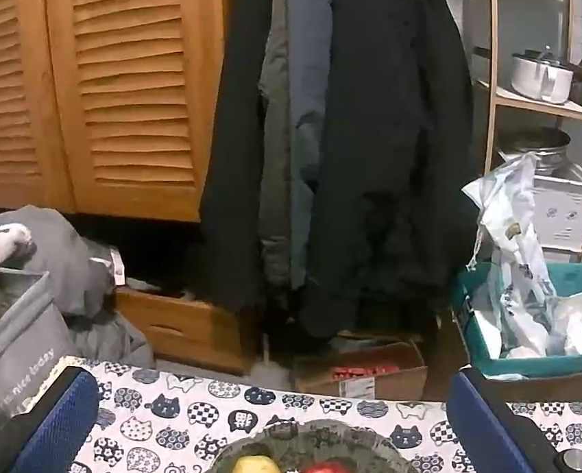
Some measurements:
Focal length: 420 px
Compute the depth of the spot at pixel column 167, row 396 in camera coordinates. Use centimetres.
51.6
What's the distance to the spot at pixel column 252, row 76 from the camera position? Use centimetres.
63.8
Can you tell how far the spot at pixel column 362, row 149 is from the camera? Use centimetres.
60.7
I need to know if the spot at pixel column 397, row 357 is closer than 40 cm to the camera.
No.
